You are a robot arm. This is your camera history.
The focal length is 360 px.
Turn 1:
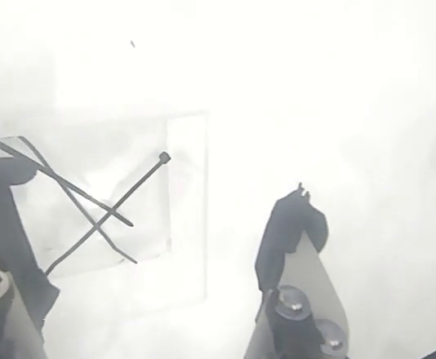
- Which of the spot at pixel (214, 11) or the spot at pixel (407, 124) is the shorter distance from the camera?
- The spot at pixel (214, 11)
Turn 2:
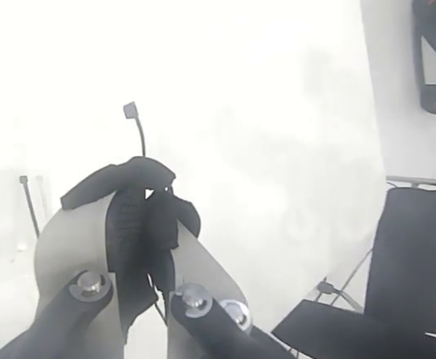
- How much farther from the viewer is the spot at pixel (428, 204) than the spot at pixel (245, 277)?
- About 867 millimetres
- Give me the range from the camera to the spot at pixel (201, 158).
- About 323 millimetres
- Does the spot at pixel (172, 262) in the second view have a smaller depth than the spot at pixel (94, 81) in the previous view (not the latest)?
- Yes
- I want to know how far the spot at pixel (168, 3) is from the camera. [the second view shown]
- About 291 millimetres
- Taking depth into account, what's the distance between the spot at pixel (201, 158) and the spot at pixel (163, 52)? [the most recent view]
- About 93 millimetres
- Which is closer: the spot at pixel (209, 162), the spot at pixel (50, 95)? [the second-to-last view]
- The spot at pixel (50, 95)
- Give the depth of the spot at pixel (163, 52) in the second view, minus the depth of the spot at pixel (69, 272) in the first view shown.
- 108 millimetres
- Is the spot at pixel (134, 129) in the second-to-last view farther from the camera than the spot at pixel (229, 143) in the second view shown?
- No
